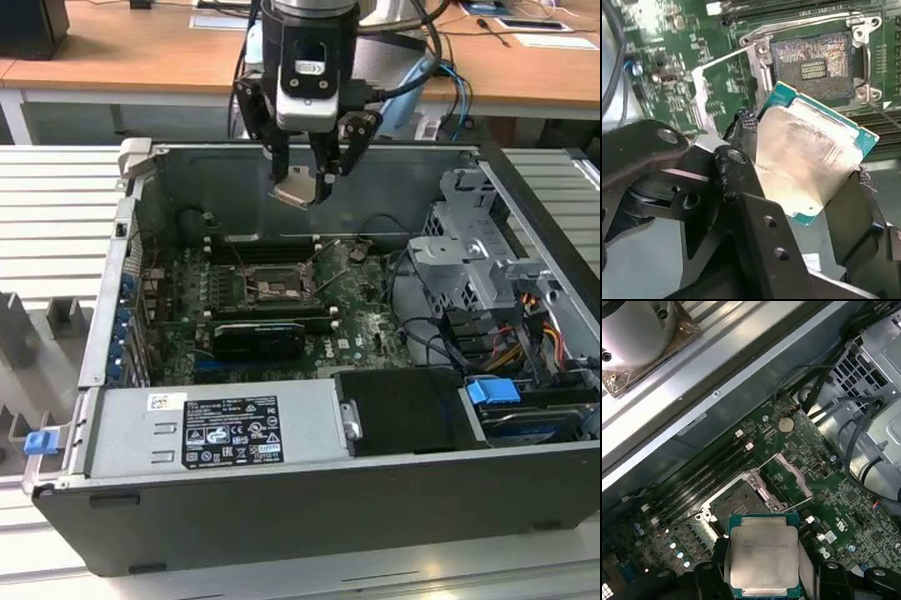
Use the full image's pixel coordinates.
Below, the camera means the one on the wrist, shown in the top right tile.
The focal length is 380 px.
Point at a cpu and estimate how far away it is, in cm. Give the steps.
Pixel: (804, 150)
Endpoints: (756, 131), (843, 181)
Size in pixels = sqrt((843 - 756)^2 + (181 - 131)^2) = 100 px
Physical size ≈ 4.0 cm
Distance = focal length * physical size / size in pixels = 380 * 4.0 / 100 = 15.2 cm
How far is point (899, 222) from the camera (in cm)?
27.8
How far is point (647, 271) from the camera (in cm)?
27.0
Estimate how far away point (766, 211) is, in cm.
9.1
